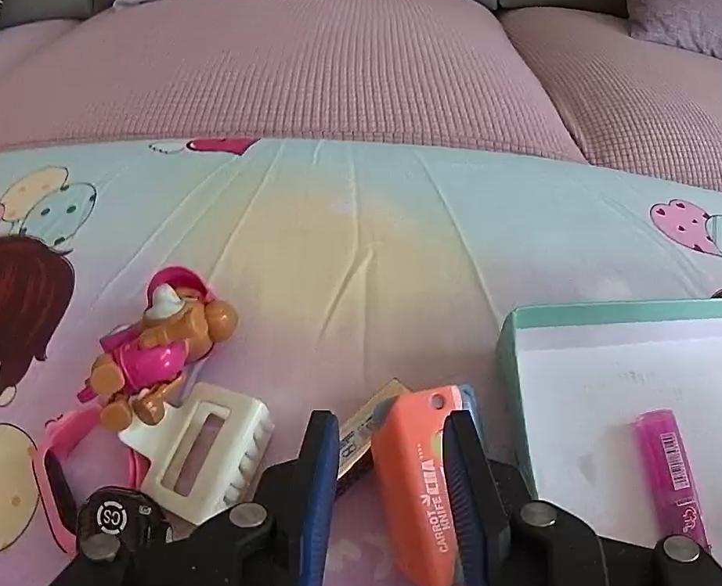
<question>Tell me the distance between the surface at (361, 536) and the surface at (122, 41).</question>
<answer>Somewhere around 0.61 meters.</answer>
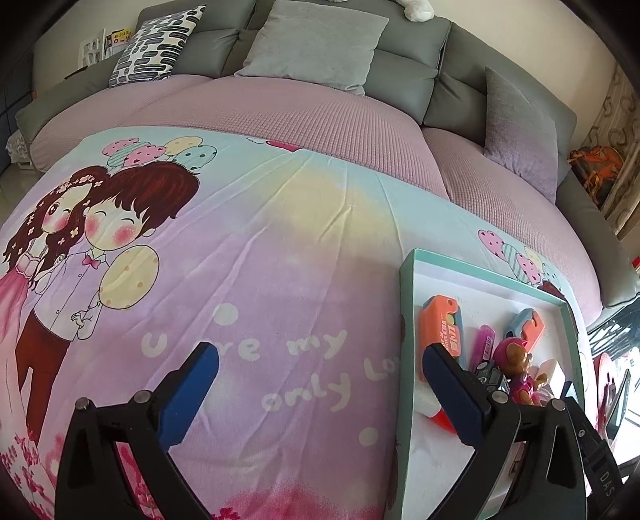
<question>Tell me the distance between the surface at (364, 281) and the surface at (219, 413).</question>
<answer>Somewhere around 0.16 meters.</answer>
